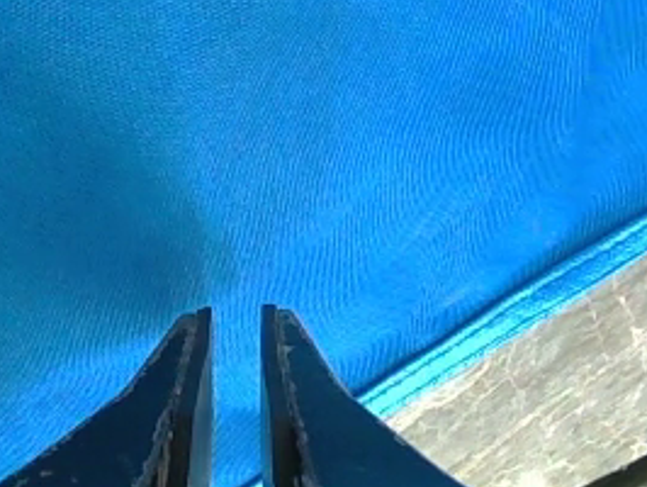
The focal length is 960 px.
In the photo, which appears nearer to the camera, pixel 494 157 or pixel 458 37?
pixel 458 37

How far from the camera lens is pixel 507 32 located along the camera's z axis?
157mm

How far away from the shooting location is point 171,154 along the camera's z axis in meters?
0.135

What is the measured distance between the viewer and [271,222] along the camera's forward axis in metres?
0.154

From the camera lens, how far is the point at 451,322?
0.201 meters

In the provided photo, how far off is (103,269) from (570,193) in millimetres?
98

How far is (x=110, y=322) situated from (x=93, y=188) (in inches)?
1.03

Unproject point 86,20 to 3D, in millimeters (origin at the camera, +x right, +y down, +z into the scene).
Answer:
(-29, -27, 115)

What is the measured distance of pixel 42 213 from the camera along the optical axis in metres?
0.129

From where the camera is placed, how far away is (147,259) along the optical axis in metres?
0.145

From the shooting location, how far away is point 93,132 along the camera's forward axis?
0.413 feet

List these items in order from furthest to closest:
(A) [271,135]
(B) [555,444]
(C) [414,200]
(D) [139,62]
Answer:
(B) [555,444]
(C) [414,200]
(A) [271,135]
(D) [139,62]

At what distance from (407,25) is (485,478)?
0.531 ft

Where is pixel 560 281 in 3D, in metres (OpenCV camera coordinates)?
(0.050, 0.008, 0.209)

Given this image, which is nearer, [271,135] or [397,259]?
[271,135]

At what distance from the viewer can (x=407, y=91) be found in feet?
0.501

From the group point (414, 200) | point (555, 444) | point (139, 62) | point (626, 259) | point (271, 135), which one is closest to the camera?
point (139, 62)

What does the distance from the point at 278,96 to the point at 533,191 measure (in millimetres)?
68

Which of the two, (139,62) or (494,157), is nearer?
(139,62)

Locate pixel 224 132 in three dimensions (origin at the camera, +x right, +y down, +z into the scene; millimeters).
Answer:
(-14, -16, 138)

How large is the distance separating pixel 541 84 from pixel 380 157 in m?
0.033

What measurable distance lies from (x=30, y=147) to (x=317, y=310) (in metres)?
0.069

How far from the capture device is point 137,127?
12.9cm
